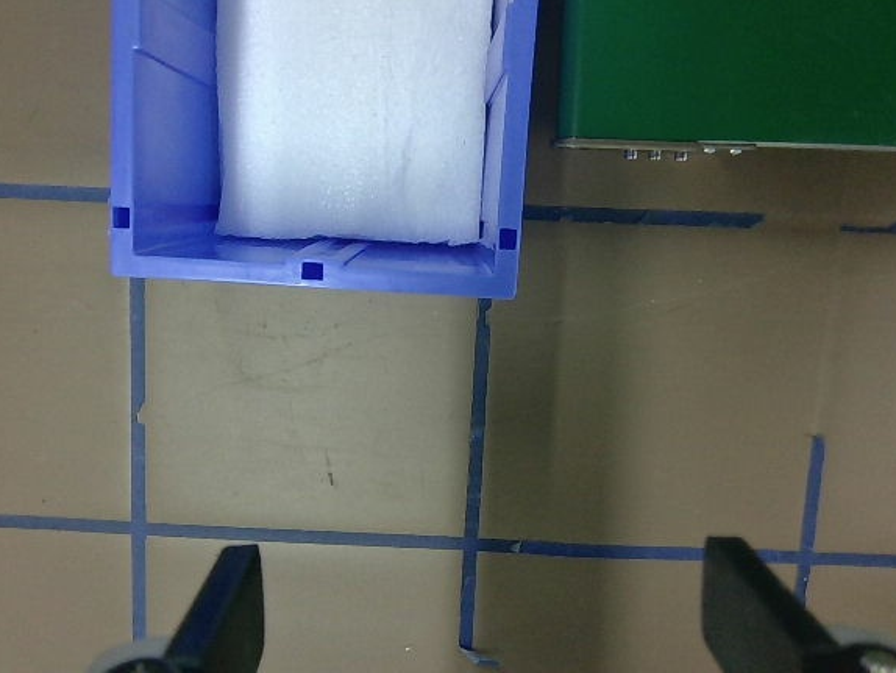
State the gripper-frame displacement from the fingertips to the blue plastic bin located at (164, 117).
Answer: 14.9 centimeters left / 12.8 centimeters up / 23.5 centimeters forward
